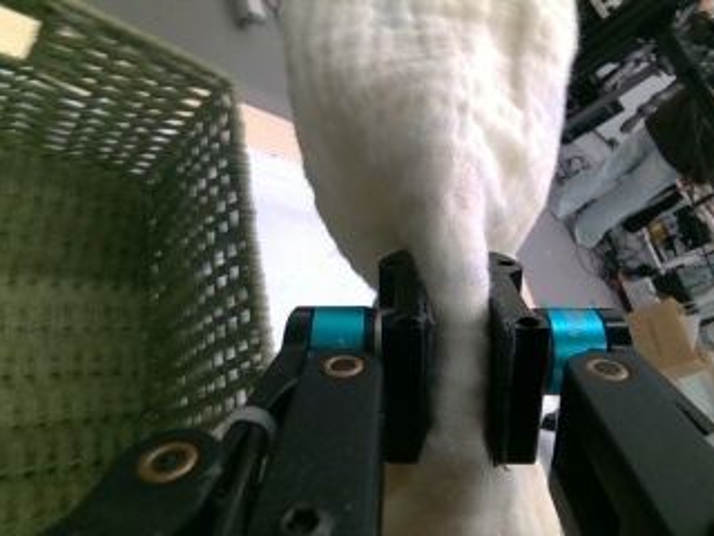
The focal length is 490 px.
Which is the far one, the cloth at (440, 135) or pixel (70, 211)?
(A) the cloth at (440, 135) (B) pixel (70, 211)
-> B
